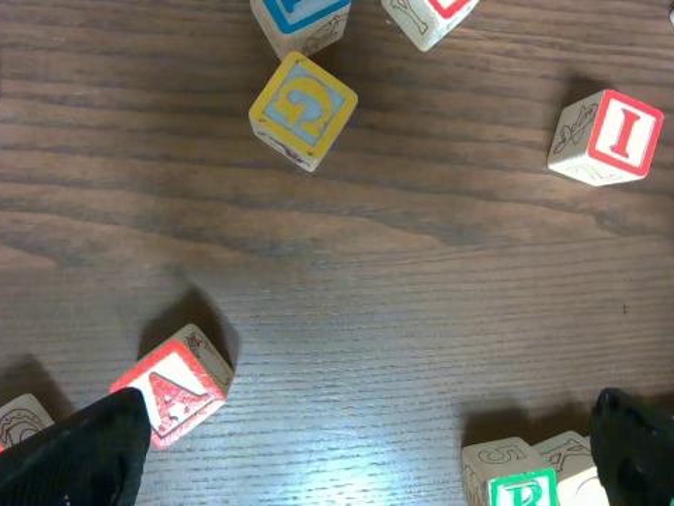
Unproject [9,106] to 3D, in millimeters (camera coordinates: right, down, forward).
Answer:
(-128, -58, 186)

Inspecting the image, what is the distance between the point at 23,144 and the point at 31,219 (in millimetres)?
30

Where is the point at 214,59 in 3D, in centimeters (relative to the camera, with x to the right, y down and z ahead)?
(-5.1, -8.1, 19.4)

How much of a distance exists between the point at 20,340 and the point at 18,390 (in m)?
0.020

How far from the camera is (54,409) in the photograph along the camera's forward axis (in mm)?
191

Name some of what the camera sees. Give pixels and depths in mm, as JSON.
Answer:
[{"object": "cube", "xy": [173, 387], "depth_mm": 165}]

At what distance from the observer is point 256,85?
0.196 metres

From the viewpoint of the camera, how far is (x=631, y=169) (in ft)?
0.598

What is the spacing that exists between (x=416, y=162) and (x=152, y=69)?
117 mm

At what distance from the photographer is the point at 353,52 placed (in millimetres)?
199

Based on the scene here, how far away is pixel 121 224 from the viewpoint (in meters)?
0.192

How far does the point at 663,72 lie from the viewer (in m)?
0.215

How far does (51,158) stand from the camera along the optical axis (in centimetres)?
18.8

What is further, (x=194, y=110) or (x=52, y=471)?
(x=194, y=110)

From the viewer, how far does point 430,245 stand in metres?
0.205

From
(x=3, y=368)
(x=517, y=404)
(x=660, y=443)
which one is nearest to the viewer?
(x=660, y=443)

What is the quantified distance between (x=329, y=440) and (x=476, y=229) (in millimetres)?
116
